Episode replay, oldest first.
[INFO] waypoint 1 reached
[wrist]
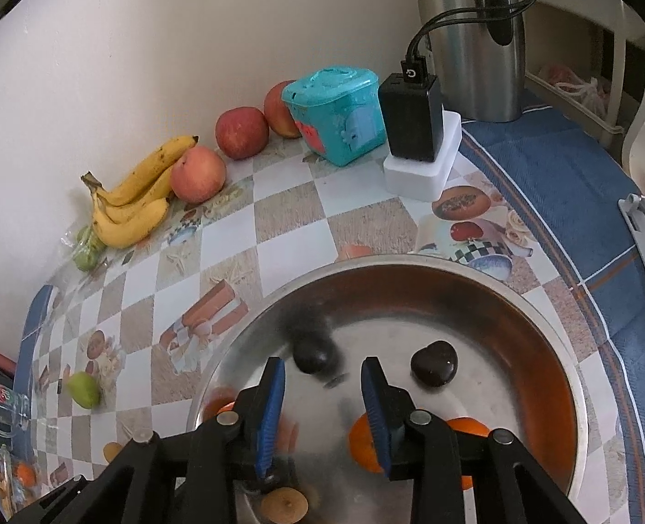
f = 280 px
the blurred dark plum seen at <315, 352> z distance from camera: 6 inches
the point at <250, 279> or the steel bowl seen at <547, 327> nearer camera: the steel bowl seen at <547, 327>
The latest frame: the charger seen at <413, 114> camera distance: 7 inches
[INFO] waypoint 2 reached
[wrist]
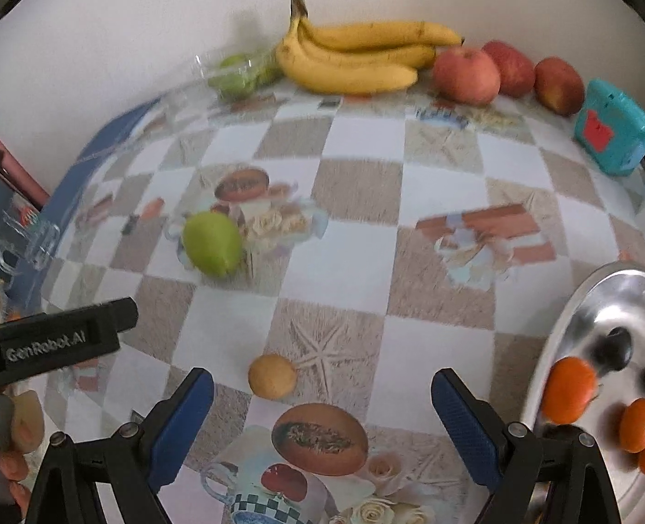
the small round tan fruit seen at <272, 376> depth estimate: 5 inches
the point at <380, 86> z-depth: 10 inches
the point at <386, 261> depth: 7 inches
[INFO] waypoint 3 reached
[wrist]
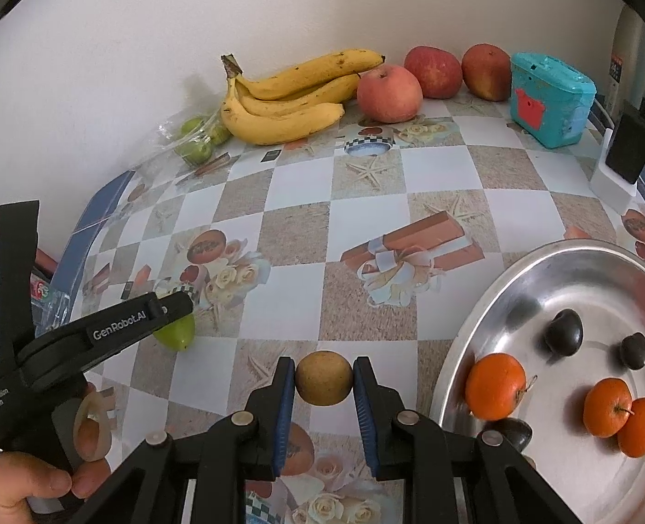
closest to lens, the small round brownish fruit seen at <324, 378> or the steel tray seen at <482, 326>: the small round brownish fruit
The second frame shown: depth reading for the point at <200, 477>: 5 inches
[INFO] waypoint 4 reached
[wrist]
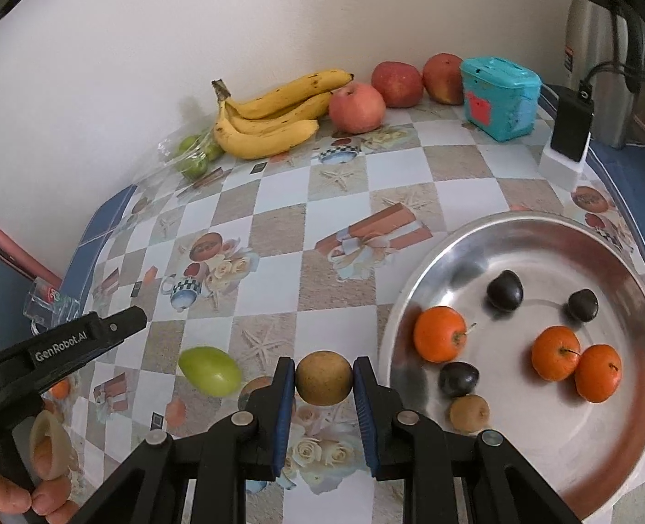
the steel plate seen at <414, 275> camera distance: 7 inches
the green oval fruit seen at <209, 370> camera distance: 8 inches
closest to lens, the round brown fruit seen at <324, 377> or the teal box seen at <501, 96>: the round brown fruit
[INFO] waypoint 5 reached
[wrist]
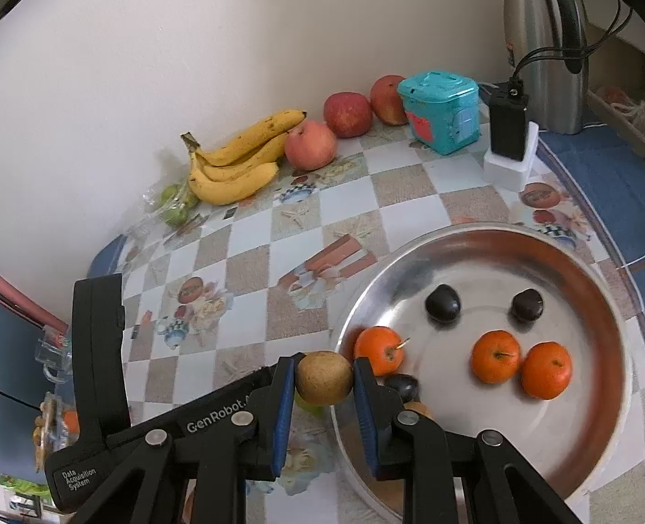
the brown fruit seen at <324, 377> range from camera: 4 inches
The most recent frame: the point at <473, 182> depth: 11 inches
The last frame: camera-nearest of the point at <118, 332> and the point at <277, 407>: the point at <277, 407>
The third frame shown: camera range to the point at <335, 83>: 12 inches
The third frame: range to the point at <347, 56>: 11 inches
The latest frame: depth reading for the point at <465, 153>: 12 inches
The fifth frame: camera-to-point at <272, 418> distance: 3 inches
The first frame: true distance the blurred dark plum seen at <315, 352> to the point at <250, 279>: 4 inches
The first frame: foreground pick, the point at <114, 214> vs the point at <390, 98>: the point at <390, 98>
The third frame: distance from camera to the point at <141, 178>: 18 inches
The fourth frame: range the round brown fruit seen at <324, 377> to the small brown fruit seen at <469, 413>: 4 inches
